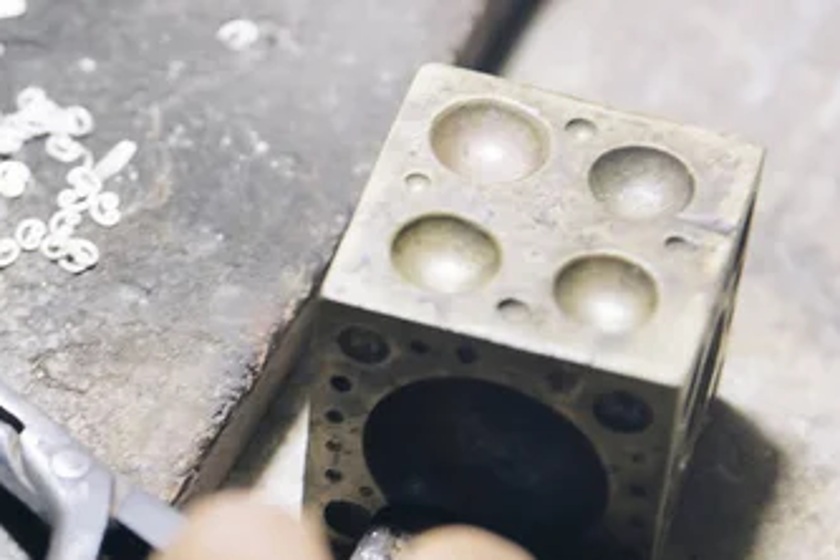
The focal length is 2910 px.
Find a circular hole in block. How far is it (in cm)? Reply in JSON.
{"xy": [485, 460], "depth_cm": 47.2}
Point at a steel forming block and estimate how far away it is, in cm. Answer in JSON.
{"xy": [530, 319], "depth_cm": 44.2}
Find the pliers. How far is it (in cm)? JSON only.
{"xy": [39, 480], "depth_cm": 46.5}
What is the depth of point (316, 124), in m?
0.548
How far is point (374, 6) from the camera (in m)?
0.570
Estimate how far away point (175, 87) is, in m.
0.555
